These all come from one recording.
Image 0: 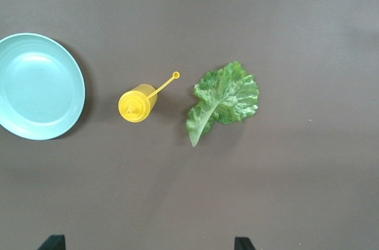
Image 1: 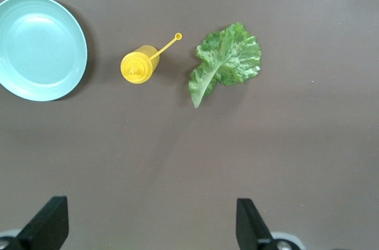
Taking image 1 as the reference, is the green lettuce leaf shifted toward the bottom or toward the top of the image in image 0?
toward the bottom

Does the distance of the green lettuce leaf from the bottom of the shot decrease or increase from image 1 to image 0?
decrease

